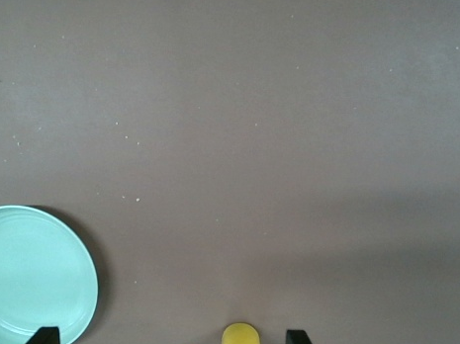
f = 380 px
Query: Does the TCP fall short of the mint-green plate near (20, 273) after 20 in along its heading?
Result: No.
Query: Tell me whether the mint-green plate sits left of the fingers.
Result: Yes.
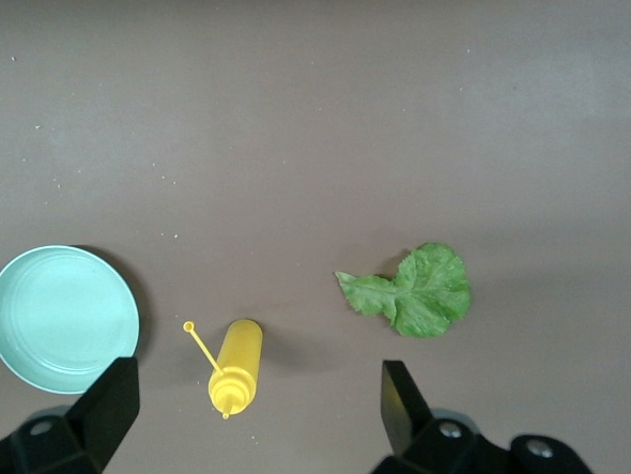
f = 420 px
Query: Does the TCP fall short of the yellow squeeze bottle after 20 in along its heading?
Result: No.
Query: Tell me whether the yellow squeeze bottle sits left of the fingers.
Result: Yes.
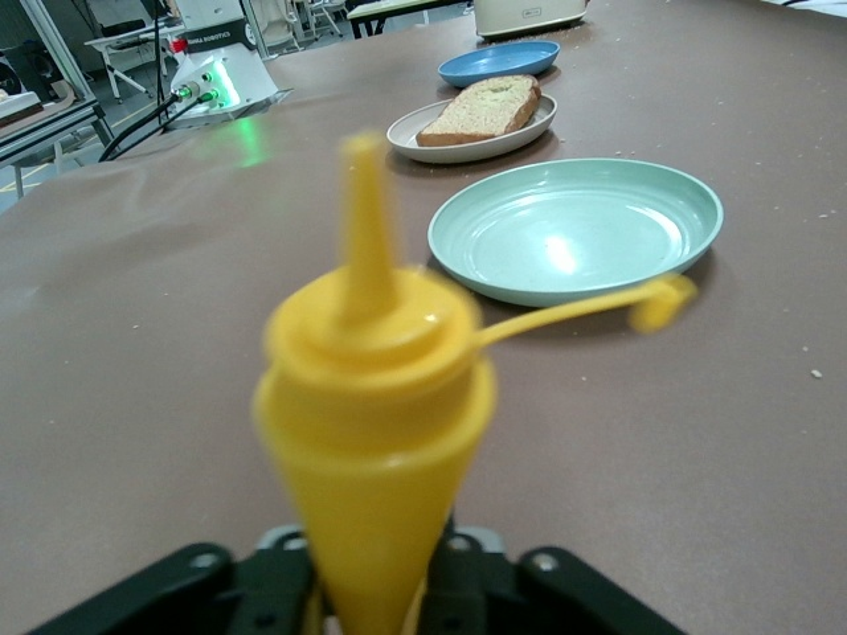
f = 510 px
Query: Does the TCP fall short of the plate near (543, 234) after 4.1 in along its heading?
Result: Yes.
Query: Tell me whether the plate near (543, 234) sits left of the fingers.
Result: No.
